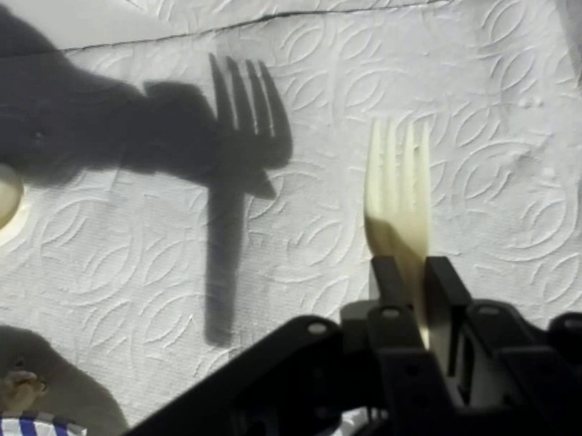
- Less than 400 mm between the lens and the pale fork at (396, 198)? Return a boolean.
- True
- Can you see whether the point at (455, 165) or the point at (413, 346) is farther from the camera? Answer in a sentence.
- It would be the point at (455, 165).
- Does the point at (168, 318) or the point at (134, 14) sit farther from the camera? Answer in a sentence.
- The point at (134, 14) is more distant.
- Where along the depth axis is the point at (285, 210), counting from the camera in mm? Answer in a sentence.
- It's about 249 mm away.
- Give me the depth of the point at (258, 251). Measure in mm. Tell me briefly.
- Roughly 245 mm.
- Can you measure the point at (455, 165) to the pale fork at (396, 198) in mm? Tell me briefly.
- Roughly 73 mm.
